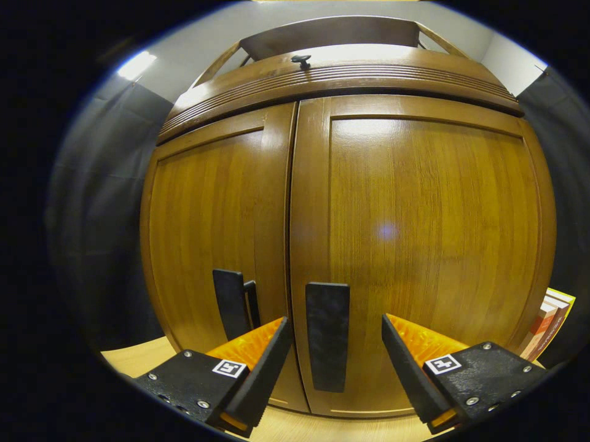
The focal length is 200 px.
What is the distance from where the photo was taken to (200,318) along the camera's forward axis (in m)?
0.22

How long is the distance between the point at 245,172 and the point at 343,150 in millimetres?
105

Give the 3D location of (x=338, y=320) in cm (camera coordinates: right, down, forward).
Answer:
(2.9, 8.4, 12.6)

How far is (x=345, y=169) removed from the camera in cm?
16.5

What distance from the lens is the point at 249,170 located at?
7.88 inches

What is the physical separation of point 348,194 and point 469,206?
0.11 m

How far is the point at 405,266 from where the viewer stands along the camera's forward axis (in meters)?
0.14

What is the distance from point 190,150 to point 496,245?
1.284 feet

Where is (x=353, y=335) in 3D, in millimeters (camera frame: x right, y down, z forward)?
(50, 125, 153)

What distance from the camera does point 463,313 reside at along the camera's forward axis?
0.11 meters

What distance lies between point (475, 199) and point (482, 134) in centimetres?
8.6

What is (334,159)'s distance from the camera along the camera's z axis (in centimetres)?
16.9

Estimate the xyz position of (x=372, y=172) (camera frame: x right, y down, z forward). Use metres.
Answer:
(0.065, -0.048, 0.156)

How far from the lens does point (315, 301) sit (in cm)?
13.3

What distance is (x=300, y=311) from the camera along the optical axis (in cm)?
17.1

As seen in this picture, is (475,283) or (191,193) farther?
(191,193)

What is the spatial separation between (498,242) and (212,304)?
0.32m

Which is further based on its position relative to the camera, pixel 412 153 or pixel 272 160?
pixel 272 160

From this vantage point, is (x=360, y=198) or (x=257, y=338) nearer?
(x=257, y=338)

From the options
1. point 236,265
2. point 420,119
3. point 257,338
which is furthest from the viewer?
point 236,265

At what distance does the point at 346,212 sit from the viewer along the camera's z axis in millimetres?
162

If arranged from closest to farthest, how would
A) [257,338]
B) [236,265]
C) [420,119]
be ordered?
[257,338] < [420,119] < [236,265]

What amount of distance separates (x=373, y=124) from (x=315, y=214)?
0.11m
